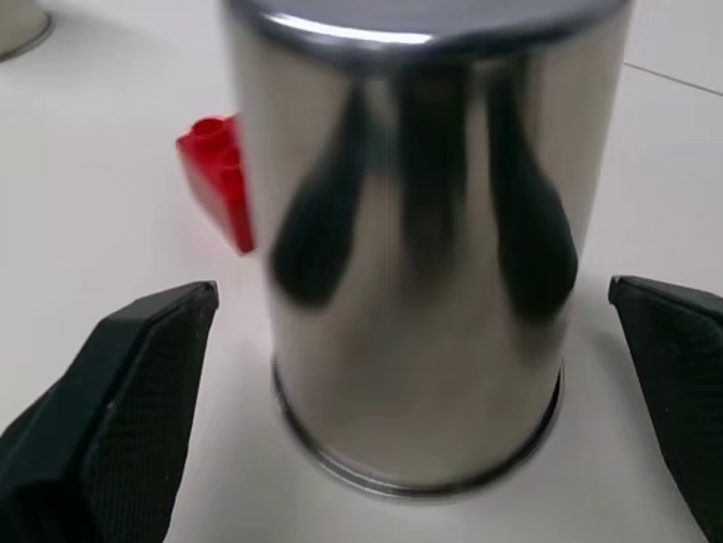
Depth to point column 347, row 28, please. Give it in centimeters. -> Around 6.1 cm.
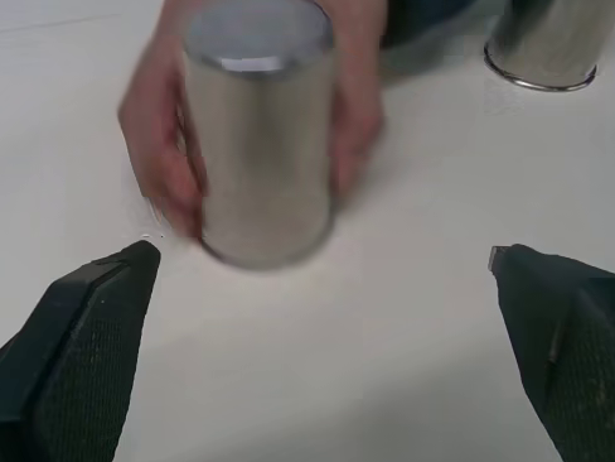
Depth to point column 161, row 234, please. Give it in centimeters. -> Around 19.2 cm.
